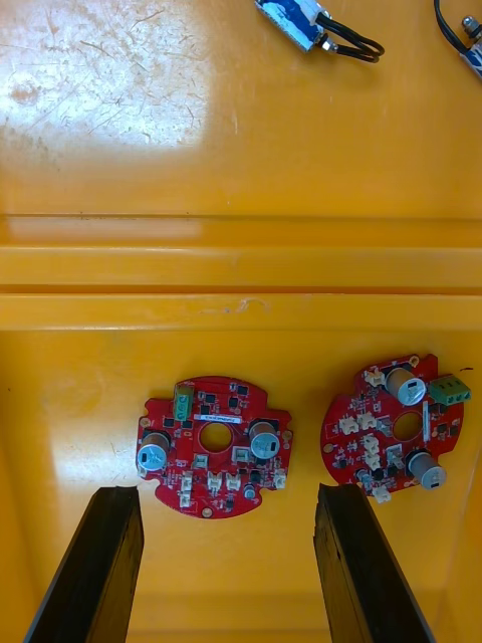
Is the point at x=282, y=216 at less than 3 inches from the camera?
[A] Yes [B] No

[B] No

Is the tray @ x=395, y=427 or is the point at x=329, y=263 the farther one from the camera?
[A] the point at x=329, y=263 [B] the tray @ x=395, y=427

[B] the tray @ x=395, y=427

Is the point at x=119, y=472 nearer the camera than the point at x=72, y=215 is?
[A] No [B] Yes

[A] No

